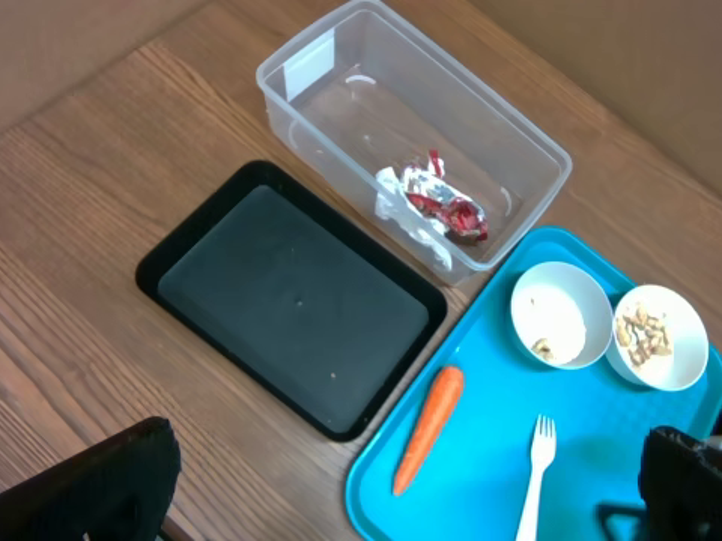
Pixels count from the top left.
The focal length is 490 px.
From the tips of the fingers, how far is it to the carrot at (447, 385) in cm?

That's about 41.4 cm.

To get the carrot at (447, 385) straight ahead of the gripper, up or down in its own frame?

It's down.

